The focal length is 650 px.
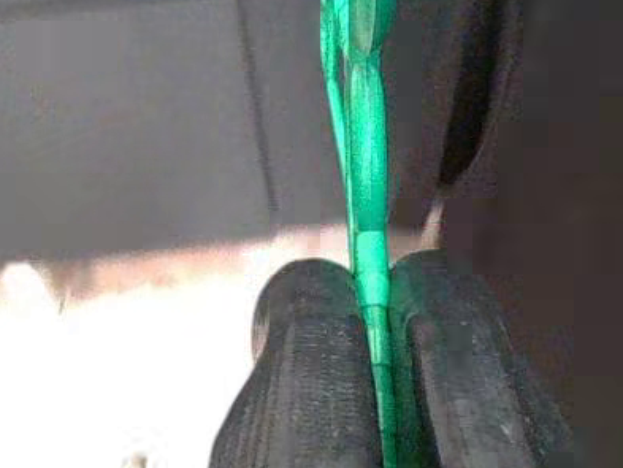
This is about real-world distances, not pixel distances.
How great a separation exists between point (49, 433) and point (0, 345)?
0.644 ft

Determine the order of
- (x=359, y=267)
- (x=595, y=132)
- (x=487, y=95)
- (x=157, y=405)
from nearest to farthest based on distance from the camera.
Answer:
(x=359, y=267)
(x=595, y=132)
(x=487, y=95)
(x=157, y=405)

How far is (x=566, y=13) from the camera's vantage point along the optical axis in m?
0.29

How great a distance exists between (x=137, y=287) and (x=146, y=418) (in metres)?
0.25

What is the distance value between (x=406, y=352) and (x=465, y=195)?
35.4 centimetres

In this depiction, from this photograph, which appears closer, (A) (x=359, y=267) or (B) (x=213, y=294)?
(A) (x=359, y=267)

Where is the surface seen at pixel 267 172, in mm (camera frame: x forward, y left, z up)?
(730, 50, 69)

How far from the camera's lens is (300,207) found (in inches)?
30.79

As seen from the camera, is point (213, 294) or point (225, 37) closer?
point (225, 37)

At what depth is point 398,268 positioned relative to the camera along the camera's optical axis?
89 millimetres

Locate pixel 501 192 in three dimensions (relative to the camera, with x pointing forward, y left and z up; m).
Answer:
(0.381, -0.113, 0.024)

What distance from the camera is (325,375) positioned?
0.214ft

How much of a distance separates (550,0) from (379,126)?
9.27 inches

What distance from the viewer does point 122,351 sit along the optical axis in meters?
1.00

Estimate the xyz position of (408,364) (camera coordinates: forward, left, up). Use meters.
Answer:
(0.072, -0.011, -0.015)

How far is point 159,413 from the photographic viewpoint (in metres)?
0.93

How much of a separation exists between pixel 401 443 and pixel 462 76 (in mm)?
320

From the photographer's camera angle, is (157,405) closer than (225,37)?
No

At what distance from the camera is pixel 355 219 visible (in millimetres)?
104

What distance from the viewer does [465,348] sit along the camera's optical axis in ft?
0.22

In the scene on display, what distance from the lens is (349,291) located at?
0.284 ft

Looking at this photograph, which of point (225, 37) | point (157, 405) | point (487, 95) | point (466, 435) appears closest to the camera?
point (466, 435)

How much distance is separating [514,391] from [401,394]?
1.5 centimetres
